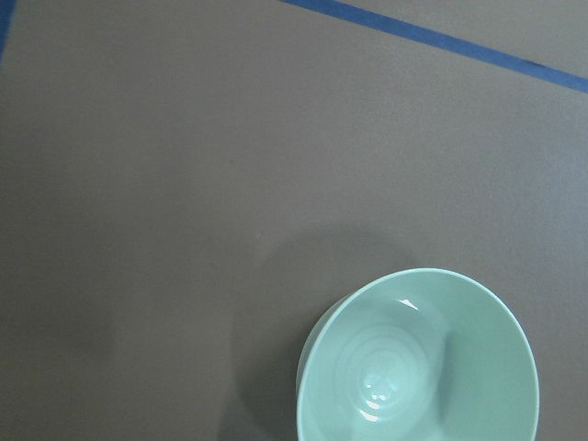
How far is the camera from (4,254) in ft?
0.626

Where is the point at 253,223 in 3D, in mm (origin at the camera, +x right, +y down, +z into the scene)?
(-21, 0, 219)

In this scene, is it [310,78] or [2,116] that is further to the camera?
[310,78]

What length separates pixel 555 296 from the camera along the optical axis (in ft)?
0.855

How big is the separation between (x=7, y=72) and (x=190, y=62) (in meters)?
0.084

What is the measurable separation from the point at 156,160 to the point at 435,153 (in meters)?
0.155

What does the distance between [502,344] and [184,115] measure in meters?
0.194

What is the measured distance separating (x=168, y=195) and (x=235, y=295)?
0.196 feet

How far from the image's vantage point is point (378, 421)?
0.722 feet

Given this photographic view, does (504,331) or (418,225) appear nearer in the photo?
(504,331)

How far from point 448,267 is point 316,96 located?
0.402 ft

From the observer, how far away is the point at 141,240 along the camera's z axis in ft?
0.674

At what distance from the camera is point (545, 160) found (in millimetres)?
267

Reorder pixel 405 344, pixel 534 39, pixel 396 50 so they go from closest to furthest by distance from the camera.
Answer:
pixel 405 344
pixel 396 50
pixel 534 39

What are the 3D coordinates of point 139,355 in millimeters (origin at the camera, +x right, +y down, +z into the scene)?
(-73, 62, 201)

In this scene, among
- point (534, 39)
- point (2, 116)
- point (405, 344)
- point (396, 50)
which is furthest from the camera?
point (534, 39)

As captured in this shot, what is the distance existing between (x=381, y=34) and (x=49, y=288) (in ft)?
0.721

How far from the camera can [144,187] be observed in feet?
0.682

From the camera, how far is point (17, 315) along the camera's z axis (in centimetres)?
19.0

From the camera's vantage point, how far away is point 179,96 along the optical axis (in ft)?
0.707

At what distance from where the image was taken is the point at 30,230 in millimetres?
194

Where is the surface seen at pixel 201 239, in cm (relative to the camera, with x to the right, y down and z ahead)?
(-4.6, 0.8, 21.2)

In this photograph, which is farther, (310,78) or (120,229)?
(310,78)
